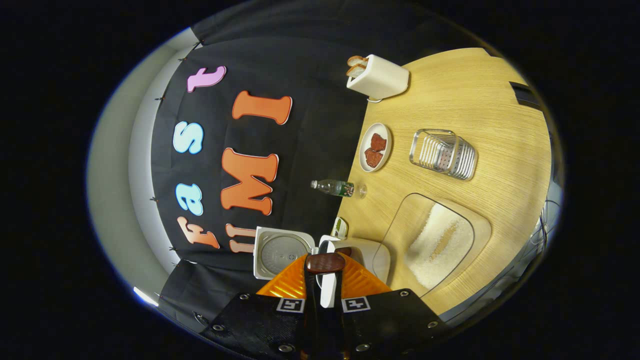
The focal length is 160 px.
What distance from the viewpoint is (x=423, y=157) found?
358 millimetres

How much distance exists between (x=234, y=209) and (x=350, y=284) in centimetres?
91.7

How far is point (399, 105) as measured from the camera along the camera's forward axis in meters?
0.47

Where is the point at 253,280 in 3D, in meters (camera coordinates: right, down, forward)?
(-0.521, 0.856, 0.961)

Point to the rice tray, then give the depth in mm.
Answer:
[440,242], 247 mm

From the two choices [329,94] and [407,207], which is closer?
[407,207]

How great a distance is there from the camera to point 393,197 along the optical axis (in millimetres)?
479

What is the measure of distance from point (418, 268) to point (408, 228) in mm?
132

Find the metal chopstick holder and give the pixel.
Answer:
(442, 152)

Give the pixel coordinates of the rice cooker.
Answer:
[367,255]

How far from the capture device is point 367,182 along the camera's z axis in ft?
2.19

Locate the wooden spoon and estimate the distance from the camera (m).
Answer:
(325, 262), 0.106 m

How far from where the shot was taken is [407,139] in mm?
432

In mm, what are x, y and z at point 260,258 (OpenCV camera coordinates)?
(-210, 297, 482)

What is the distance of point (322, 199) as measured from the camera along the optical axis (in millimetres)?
904

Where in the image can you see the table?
[500,125]

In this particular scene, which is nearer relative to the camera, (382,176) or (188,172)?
(382,176)

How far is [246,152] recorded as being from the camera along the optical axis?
2.433 feet

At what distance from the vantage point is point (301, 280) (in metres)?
0.09

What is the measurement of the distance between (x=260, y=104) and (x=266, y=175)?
1.380ft

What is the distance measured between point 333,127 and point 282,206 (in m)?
0.56

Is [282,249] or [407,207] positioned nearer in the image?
[407,207]
